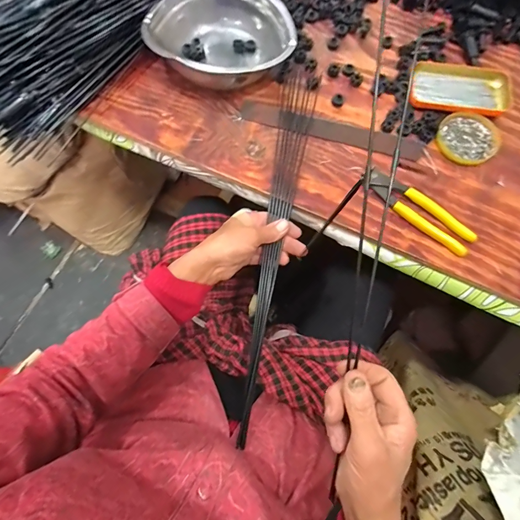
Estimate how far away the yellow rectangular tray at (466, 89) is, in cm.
48.0
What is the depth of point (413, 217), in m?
0.42
